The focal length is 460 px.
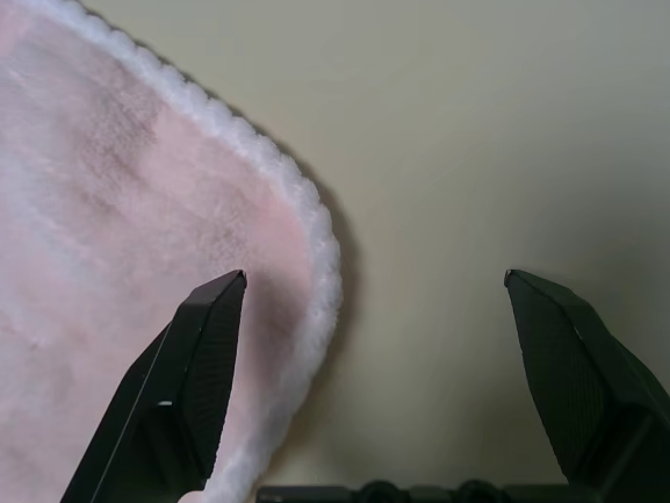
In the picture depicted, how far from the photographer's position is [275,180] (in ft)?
0.473

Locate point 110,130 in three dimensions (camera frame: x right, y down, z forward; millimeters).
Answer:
(-76, -41, 154)

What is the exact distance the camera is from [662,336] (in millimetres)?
131

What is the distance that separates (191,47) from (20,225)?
0.085 m

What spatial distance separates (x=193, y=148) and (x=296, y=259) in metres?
0.052

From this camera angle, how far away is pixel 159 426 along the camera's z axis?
7.9 centimetres

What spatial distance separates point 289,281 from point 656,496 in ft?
0.338

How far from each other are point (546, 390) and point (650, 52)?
0.108 metres

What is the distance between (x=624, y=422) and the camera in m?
0.077

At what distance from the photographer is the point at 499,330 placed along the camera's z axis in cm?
13.8

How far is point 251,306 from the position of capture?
0.485 feet

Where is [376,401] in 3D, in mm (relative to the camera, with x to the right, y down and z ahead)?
(13, 46, 140)

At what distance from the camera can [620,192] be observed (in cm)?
13.5

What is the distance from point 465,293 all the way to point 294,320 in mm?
54

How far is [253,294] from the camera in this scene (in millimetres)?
147

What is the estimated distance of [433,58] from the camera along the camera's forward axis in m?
0.146

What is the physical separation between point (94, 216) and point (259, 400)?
0.082 meters

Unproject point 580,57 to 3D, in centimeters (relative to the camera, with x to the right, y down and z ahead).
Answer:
(7.5, -6.0, 14.0)
